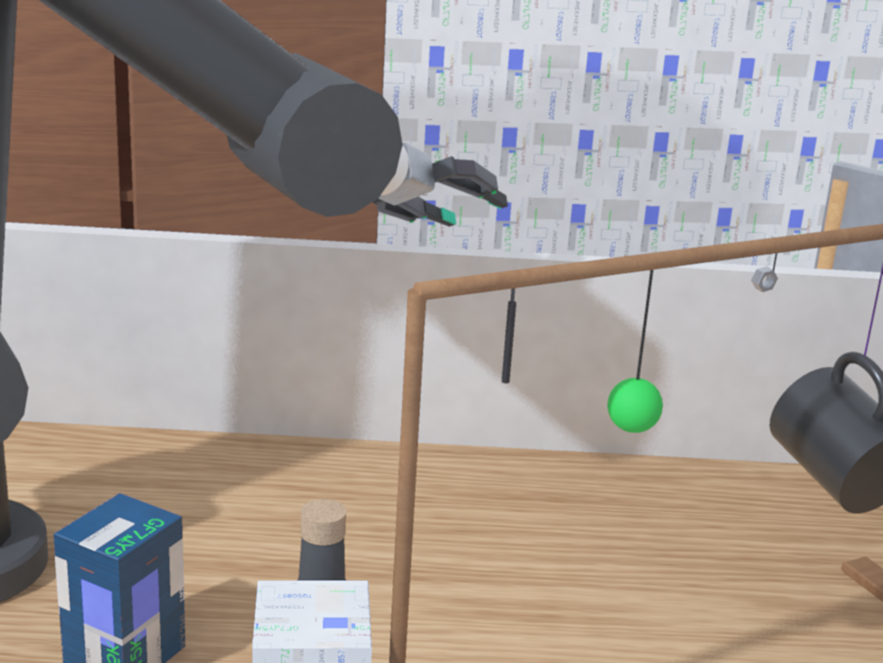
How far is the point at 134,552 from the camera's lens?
0.99 meters

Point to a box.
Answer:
(121, 584)

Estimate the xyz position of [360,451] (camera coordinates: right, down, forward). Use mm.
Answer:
(-88, 132, 1412)

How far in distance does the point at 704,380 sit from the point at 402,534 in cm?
62.6

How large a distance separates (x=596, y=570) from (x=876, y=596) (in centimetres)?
26.2

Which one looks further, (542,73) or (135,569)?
(542,73)

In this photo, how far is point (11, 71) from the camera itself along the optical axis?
1009 mm

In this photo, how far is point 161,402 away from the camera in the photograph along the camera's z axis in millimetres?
1422

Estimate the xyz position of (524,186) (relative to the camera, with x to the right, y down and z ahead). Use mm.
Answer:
(221, -386, 3427)

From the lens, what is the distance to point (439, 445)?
1435 millimetres

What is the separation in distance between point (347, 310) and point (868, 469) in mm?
585

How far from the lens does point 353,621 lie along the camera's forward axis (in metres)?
0.80

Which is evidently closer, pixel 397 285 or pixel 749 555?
pixel 749 555

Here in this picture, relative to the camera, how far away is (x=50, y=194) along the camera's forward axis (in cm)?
187.5

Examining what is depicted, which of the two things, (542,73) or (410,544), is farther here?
(542,73)

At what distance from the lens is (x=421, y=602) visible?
1161 mm

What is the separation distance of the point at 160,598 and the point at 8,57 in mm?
441

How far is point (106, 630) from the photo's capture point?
1.01 metres
